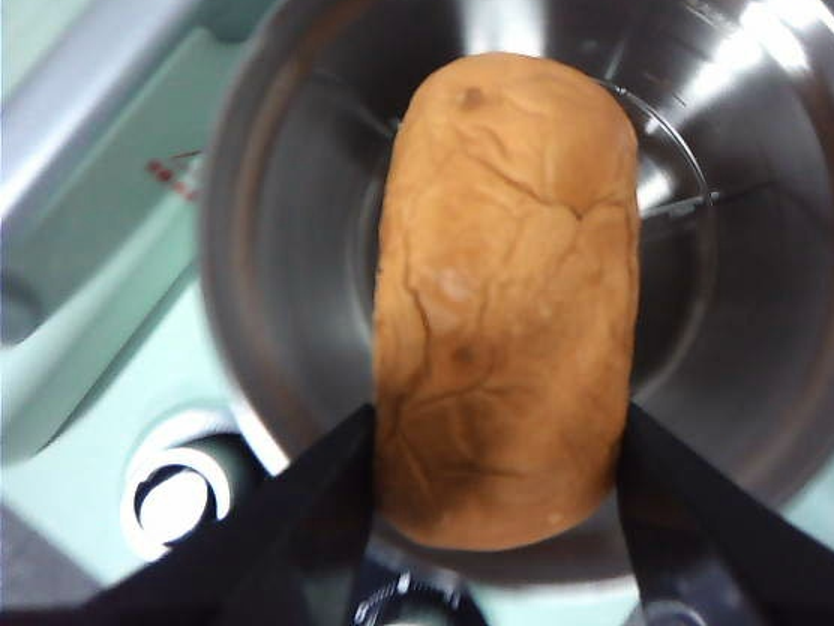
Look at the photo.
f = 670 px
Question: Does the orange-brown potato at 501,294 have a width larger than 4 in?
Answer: no

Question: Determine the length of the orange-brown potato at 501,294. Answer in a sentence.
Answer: The length of the orange-brown potato at 501,294 is about 3.2 in.

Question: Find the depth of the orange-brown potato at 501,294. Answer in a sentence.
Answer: The distance between the lens and the orange-brown potato at 501,294 is 4.1 in.

